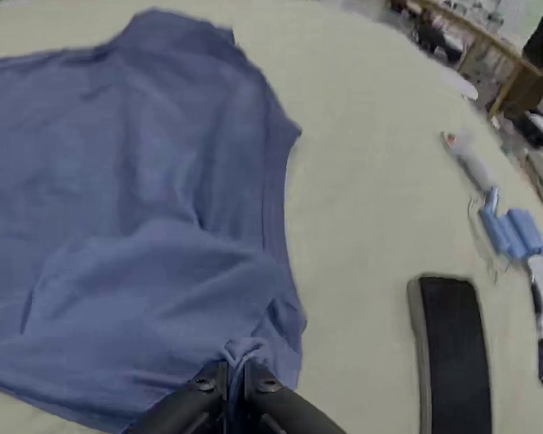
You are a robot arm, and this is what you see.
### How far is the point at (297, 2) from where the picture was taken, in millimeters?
Close to 784 mm.

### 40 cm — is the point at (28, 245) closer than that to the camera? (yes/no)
Yes

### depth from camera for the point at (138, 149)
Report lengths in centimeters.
25.6 cm, roughly.

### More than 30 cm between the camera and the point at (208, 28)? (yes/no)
Yes

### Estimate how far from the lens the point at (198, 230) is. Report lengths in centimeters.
Approximately 21.9 cm.

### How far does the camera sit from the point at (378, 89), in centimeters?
I'd say 47.3 cm.

